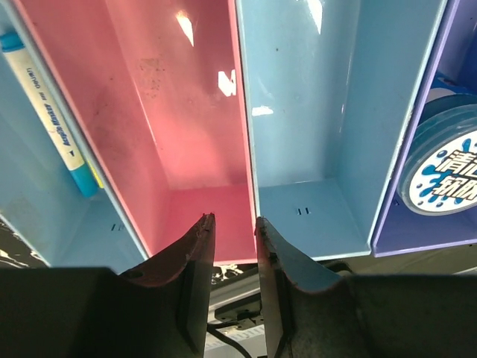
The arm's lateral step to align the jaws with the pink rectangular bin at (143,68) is 2.3 inches left.
